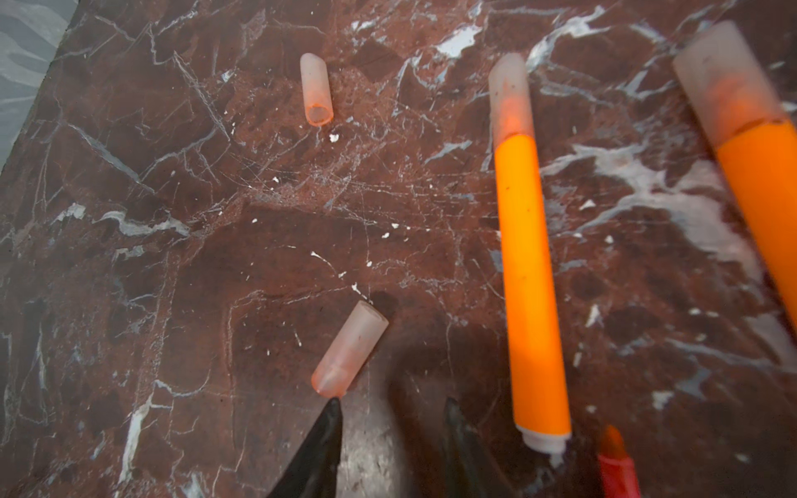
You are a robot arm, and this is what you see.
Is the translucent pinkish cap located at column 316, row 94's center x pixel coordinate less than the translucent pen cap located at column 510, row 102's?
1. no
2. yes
2.
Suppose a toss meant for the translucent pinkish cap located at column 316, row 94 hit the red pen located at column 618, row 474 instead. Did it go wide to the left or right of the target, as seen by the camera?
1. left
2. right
2.
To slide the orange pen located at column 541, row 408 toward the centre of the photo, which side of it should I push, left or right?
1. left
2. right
2.
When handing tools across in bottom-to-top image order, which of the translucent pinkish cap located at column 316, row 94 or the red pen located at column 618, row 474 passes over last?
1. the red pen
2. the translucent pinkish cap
2.
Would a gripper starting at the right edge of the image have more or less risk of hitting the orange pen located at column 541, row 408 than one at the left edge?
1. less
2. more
2.
